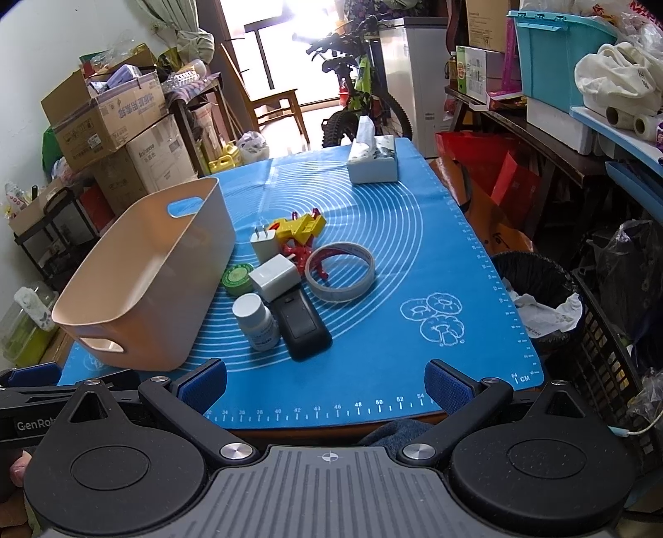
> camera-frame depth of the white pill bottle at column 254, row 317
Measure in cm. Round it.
30
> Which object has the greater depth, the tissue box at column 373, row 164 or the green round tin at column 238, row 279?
tissue box
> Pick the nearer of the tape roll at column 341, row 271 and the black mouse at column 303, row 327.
black mouse
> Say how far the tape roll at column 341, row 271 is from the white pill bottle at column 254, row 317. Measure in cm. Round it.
15
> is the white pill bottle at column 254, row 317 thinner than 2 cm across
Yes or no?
No
